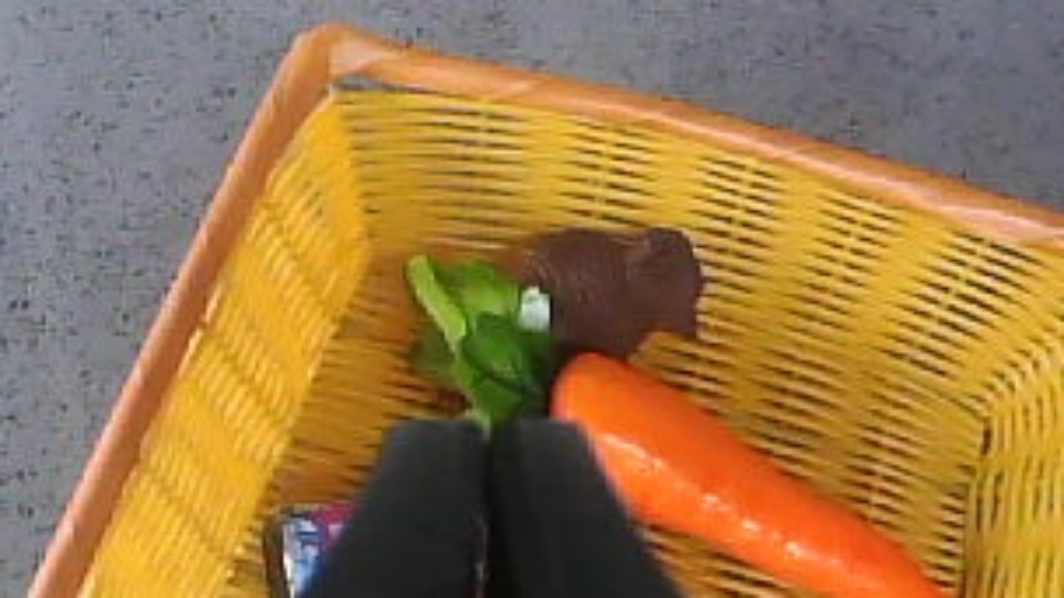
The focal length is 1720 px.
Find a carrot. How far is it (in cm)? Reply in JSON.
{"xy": [691, 480], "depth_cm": 49.8}
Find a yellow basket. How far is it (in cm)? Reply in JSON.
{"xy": [950, 351], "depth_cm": 55.6}
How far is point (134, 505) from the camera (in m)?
0.456
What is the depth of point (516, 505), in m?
0.097
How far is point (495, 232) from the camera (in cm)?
56.7
